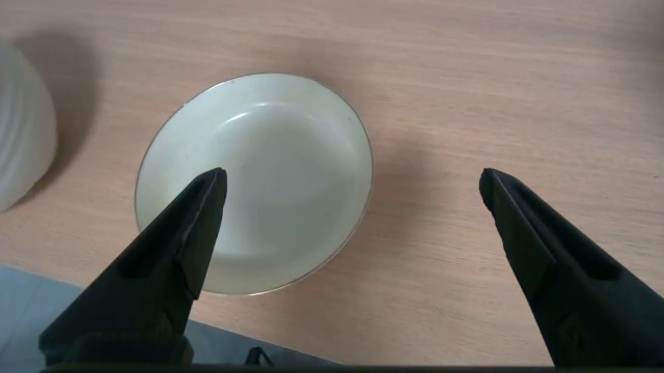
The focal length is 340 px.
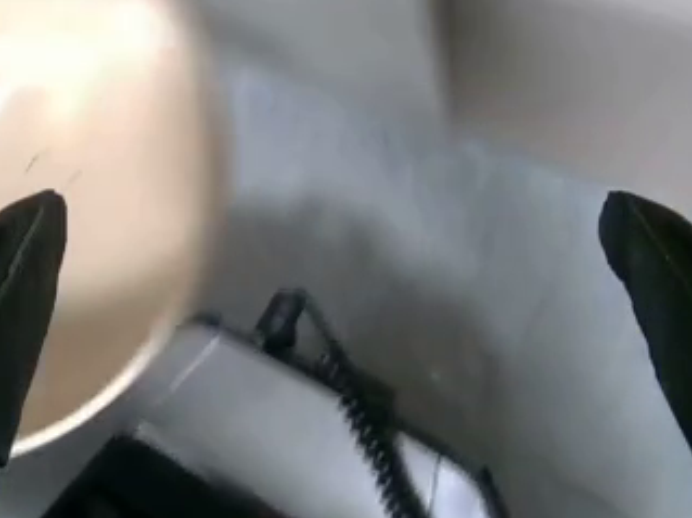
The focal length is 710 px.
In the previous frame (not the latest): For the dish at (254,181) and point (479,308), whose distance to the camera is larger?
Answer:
The dish at (254,181) is further away.
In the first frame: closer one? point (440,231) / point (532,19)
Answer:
It's point (440,231).
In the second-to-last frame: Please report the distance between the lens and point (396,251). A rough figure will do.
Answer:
Approximately 189 millimetres.
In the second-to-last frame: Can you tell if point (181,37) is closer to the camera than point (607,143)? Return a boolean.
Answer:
False
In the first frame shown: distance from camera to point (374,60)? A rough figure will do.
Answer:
Approximately 264 millimetres.
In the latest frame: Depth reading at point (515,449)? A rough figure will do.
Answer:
It's about 699 millimetres away.
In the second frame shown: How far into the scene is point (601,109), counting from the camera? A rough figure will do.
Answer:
About 587 millimetres.
